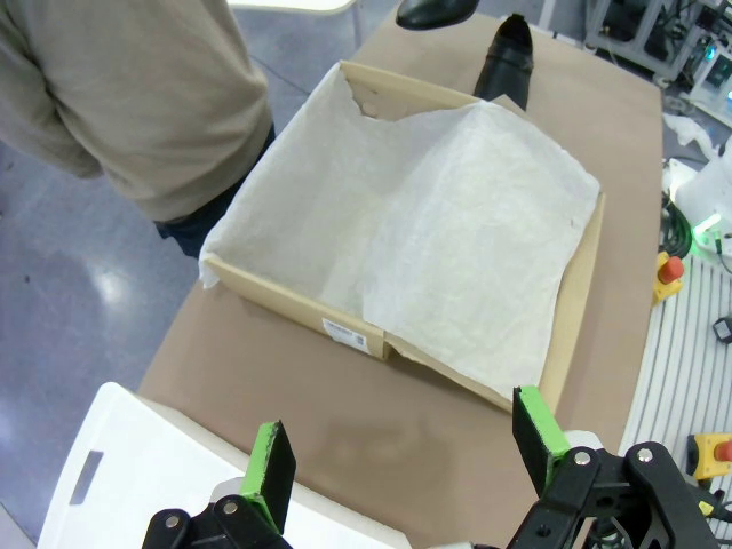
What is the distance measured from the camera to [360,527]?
0.34 m

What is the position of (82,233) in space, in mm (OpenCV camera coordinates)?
(-1355, -225, 1658)

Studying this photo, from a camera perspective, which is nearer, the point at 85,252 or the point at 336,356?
the point at 336,356

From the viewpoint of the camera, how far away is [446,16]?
0.45 metres

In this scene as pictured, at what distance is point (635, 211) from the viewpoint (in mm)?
556

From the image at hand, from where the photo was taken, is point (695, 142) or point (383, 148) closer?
point (383, 148)

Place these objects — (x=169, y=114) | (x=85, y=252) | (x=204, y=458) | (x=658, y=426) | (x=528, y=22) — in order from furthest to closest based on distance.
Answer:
(x=528, y=22) → (x=85, y=252) → (x=658, y=426) → (x=169, y=114) → (x=204, y=458)

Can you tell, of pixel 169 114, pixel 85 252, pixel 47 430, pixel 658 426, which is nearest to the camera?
pixel 169 114

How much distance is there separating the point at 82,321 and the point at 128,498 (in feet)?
4.84

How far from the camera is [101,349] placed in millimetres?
1476

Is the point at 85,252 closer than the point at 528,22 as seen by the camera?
Yes

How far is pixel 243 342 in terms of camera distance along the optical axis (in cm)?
50.5

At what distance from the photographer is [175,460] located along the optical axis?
0.43 meters

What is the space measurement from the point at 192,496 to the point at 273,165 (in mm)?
406

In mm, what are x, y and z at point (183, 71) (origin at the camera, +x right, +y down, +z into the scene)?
(-249, -285, 479)

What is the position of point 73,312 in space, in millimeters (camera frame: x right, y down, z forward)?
(-1305, 142, 1531)

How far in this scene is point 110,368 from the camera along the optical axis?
4.750 feet

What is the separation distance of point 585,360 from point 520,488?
0.598 ft

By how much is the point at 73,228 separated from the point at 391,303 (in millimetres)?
1957

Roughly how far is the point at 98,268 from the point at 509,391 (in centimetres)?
178.9

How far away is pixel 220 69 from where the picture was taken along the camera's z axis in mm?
523

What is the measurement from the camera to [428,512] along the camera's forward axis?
42.2cm

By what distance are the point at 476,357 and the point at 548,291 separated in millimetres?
153
